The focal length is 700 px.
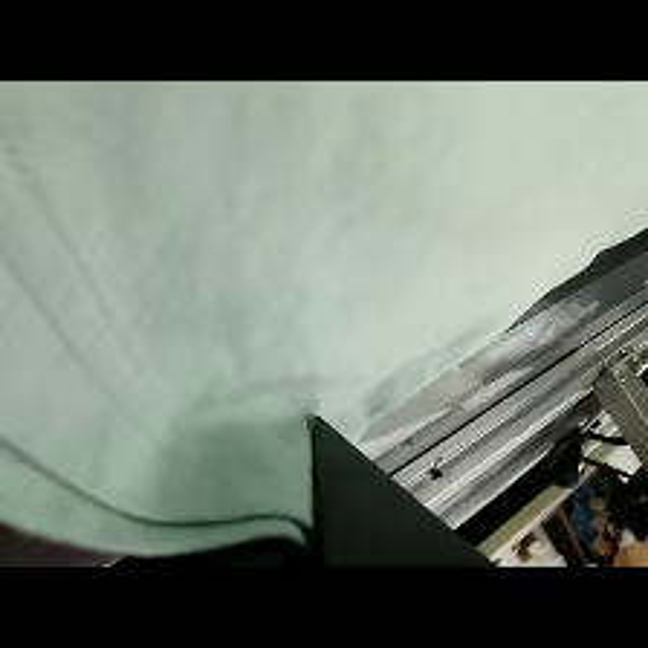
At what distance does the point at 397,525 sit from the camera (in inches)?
4.68

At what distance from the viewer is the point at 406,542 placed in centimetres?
11.4

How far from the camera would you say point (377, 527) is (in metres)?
0.119

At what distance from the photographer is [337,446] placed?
149 mm
